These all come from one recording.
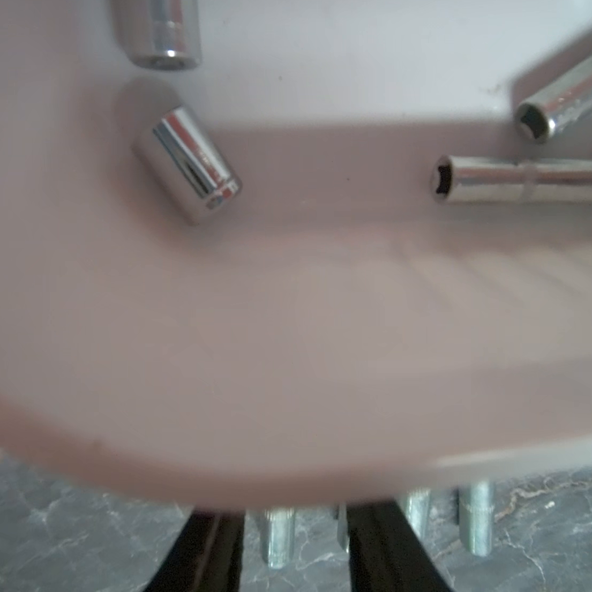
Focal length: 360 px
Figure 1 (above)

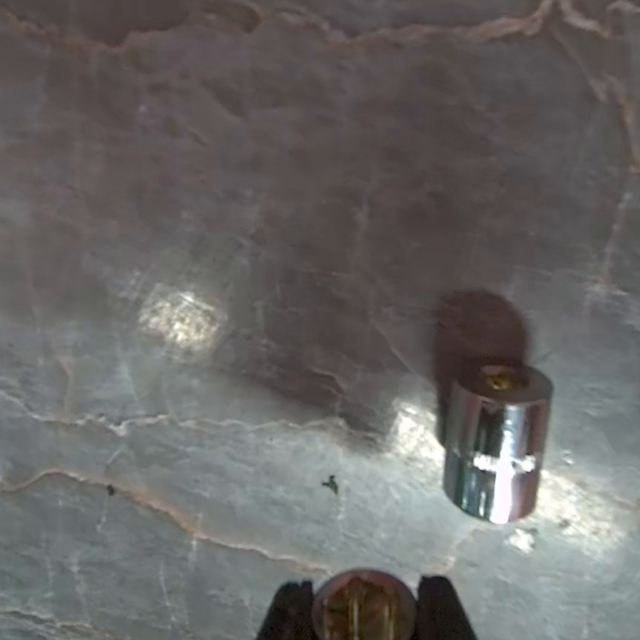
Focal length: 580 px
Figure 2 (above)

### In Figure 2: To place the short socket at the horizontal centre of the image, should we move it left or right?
left

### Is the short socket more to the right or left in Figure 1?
left

